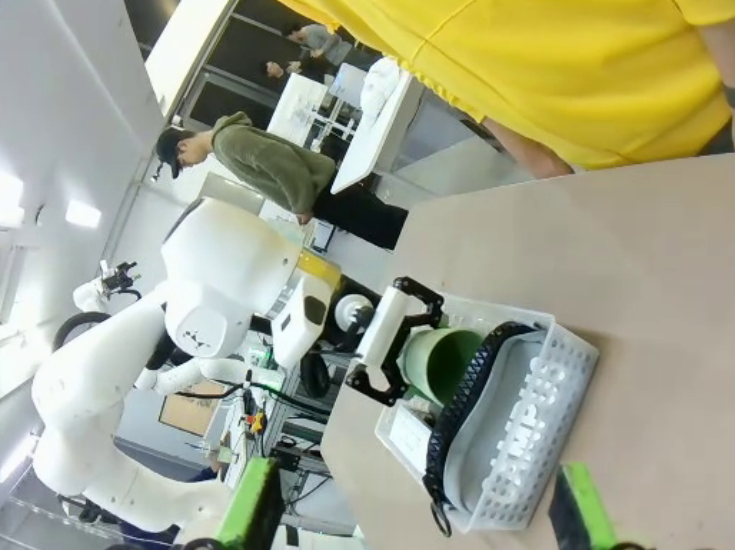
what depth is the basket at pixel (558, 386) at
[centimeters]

38.3 cm, roughly.

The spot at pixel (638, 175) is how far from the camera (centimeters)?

That's 40.5 cm.

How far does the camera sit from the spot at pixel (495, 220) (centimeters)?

The camera is 62.2 cm from the spot at pixel (495, 220).

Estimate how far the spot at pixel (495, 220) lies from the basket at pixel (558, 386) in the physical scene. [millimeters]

roughly 284 mm

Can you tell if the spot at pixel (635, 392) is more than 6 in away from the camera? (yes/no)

Yes.

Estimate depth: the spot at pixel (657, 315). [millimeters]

Roughly 350 mm.

